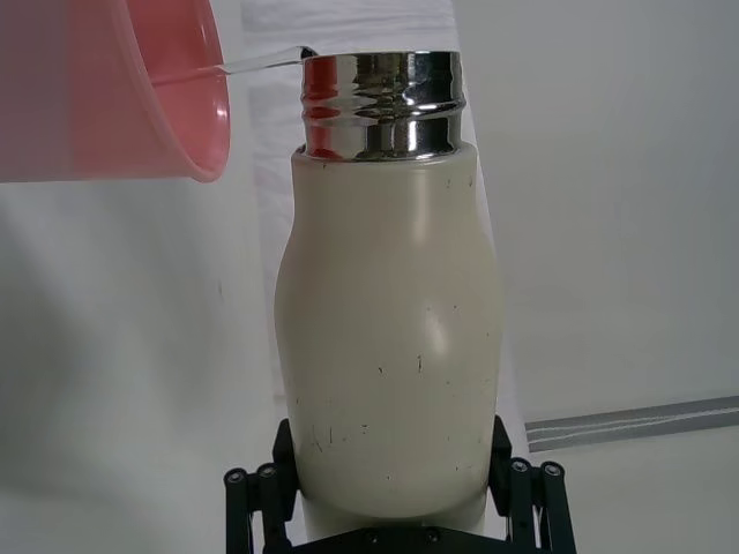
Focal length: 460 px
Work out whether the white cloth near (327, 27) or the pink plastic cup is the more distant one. the white cloth
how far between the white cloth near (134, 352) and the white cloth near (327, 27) 59.7 cm
